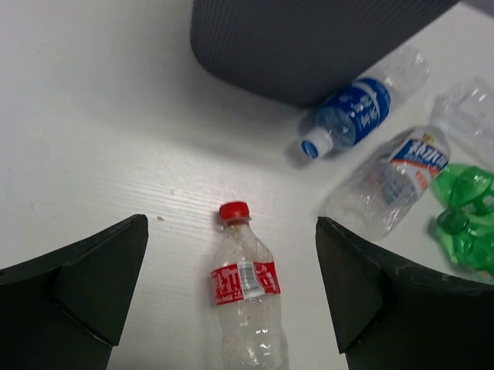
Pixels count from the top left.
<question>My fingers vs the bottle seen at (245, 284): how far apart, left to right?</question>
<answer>right: 0.009 m</answer>
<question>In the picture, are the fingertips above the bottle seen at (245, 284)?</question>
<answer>yes</answer>
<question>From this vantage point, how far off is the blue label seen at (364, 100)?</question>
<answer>0.331 m</answer>
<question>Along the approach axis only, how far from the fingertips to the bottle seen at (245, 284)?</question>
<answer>0.016 m</answer>
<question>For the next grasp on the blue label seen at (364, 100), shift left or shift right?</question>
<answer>right</answer>
